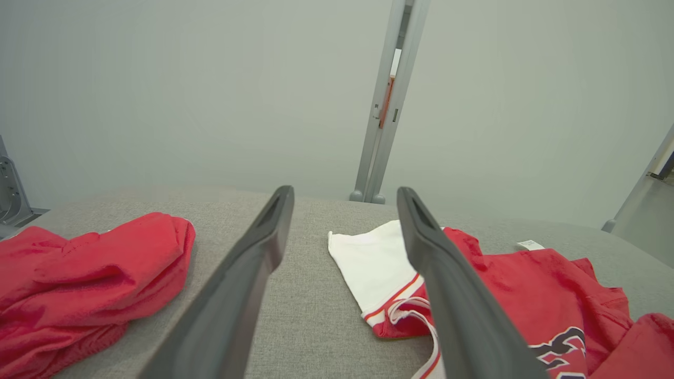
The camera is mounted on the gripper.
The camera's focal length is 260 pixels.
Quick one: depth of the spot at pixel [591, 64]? Around 66.4 cm.
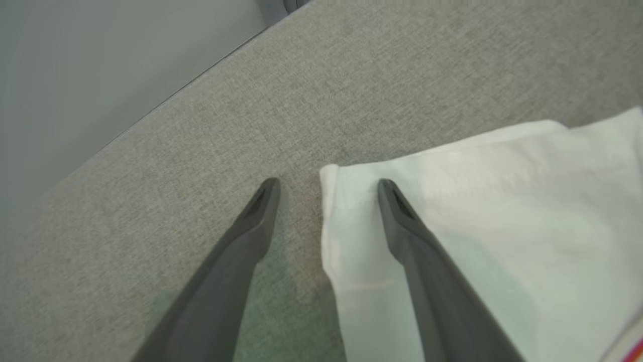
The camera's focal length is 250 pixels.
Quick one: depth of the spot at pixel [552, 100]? Around 10.1 cm.
